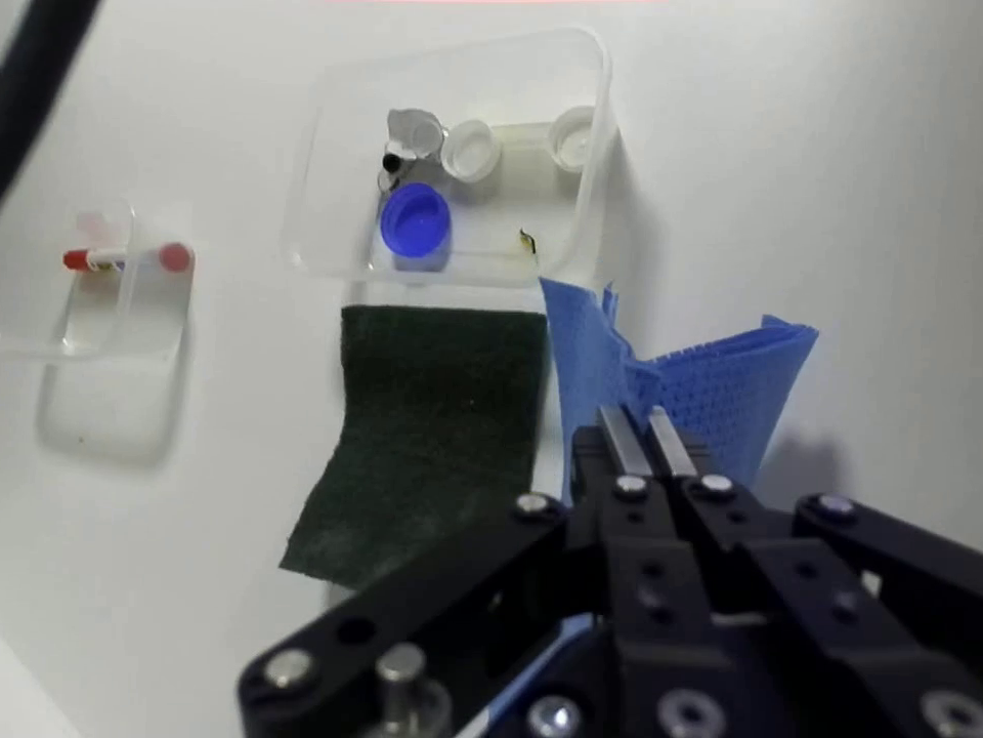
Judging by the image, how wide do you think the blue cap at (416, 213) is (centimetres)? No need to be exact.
4
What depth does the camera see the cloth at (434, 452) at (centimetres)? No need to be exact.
37
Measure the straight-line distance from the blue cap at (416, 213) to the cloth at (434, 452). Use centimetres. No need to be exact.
13
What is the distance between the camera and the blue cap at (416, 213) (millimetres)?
399
